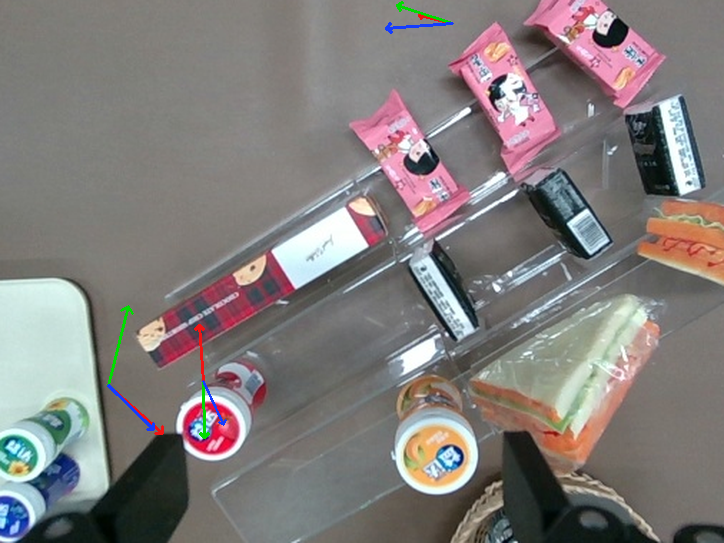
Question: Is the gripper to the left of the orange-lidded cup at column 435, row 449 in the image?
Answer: yes

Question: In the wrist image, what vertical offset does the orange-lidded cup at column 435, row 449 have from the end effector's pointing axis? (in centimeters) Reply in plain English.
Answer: 10.4cm down.

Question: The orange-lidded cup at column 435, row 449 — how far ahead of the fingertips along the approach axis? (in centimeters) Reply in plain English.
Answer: Around 19.5cm to go.

